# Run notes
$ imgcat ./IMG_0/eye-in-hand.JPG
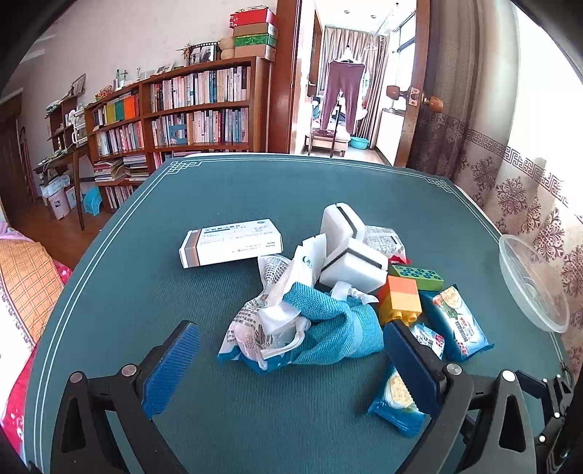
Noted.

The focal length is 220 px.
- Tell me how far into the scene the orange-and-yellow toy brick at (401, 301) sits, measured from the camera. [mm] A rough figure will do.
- 181 mm
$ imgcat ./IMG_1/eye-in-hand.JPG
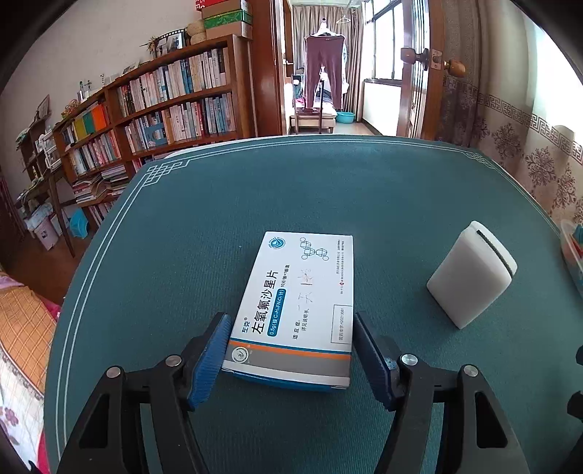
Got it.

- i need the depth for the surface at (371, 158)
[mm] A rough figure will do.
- 292 mm
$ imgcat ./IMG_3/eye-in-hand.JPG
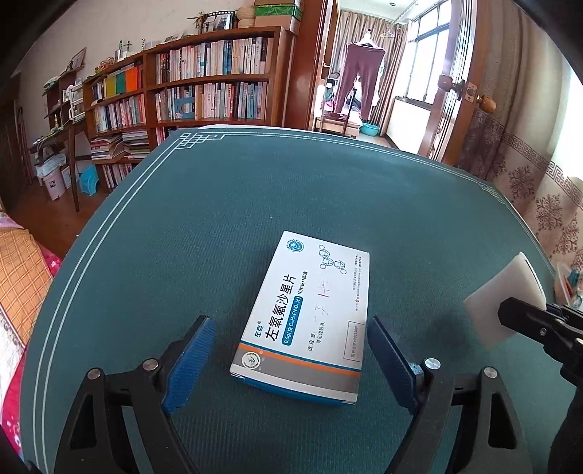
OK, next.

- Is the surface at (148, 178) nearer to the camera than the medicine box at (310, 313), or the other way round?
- the medicine box at (310, 313)
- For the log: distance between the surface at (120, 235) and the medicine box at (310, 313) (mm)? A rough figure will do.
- 183 mm
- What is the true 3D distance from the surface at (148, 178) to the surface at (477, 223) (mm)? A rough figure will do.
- 465 mm
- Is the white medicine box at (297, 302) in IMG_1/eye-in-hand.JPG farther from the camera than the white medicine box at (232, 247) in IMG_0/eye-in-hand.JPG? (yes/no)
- no
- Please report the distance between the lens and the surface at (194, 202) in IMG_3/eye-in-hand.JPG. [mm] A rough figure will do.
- 202 mm
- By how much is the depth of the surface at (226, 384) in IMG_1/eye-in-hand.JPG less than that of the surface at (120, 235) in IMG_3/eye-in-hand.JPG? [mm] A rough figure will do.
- 53 mm
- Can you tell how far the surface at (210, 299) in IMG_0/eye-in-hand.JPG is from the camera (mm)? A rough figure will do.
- 207 mm
